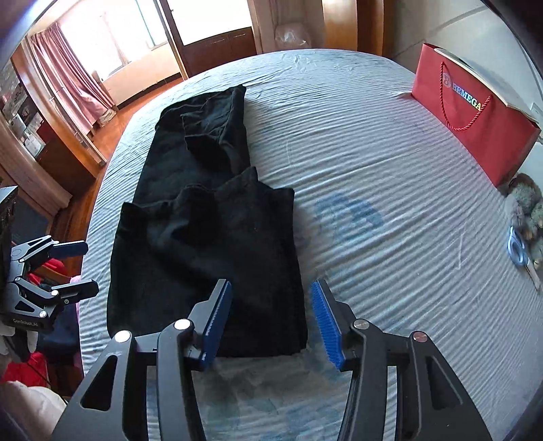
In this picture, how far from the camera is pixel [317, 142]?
25.7 cm
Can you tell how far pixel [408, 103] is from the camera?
29.6 cm
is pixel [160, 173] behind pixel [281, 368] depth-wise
Yes
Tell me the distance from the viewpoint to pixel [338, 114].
28.6 cm
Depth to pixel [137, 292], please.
18.3 cm
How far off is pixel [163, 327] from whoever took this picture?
16.2 cm
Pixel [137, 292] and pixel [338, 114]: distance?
37.1 cm
